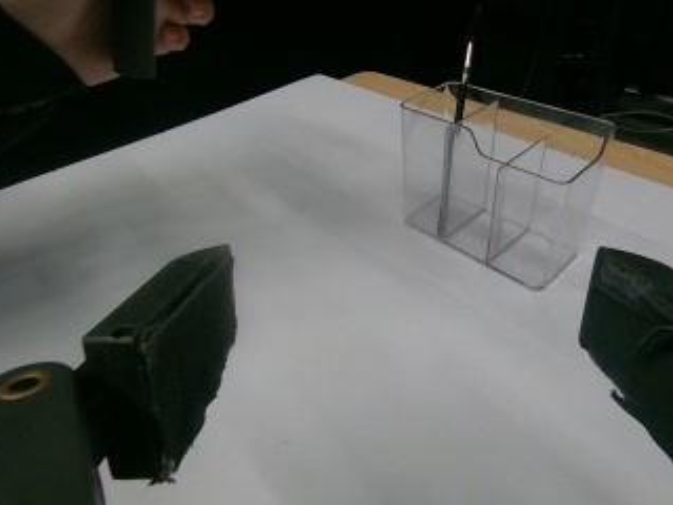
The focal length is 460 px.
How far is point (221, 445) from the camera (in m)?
0.243
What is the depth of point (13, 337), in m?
0.315
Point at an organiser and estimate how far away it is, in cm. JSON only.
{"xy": [501, 165], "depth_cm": 27.7}
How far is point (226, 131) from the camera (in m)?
0.546
